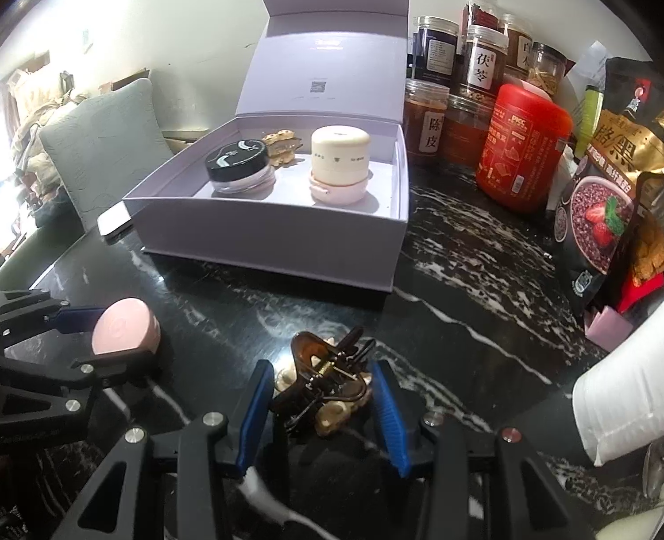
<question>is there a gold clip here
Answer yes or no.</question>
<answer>yes</answer>
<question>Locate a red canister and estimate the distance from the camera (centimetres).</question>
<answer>(523, 144), 22.5 centimeters</answer>
